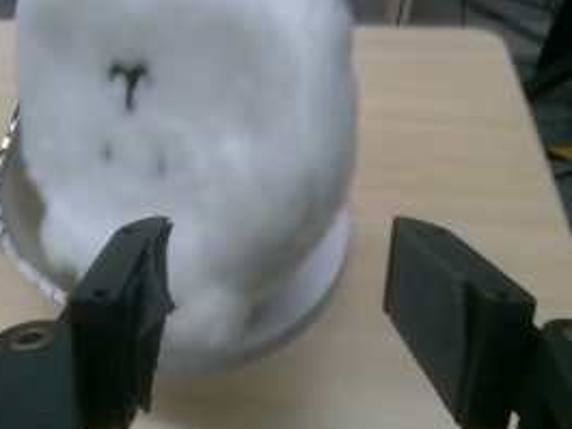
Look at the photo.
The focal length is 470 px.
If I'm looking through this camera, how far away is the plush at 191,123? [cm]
I'd say 13.8 cm.
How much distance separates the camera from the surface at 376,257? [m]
0.258 m from the camera.
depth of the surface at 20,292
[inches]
Around 9.5 in.
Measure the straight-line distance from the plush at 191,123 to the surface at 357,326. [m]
Straight line: 0.139 m.
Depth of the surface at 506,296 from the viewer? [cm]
It's roughly 7.5 cm from the lens.
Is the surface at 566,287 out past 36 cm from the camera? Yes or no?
No
